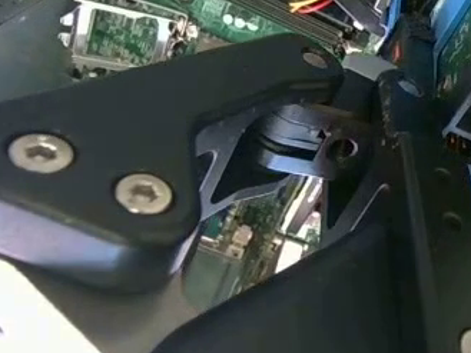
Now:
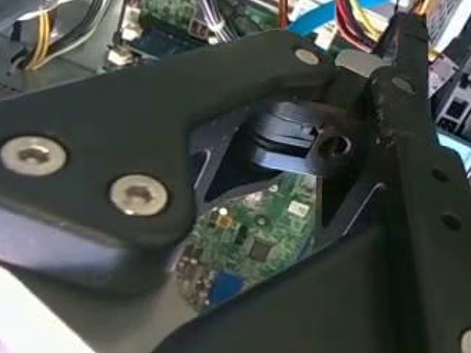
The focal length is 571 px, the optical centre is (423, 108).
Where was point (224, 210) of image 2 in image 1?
hidden
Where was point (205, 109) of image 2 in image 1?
on the gripper
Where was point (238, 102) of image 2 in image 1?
on the gripper
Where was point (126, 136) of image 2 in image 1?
on the gripper
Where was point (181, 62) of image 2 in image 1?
on the gripper
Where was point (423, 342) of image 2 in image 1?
on the gripper
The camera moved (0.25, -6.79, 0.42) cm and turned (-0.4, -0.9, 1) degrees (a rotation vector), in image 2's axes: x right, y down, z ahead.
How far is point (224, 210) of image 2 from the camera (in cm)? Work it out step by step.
Match in image 1: hidden, so can't triangulate
Depth: about 39.9 cm
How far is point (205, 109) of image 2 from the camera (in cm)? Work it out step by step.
Match in image 1: it moves with the camera, so can't triangulate
Depth: about 8.3 cm
